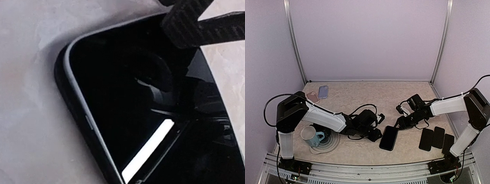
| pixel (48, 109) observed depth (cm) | 10.5 |
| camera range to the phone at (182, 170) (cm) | 11.6 |
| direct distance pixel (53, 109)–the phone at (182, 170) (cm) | 6.9 |
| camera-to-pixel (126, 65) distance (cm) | 11.7 |
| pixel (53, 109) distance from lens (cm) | 10.6 |
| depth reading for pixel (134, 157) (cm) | 10.7 |
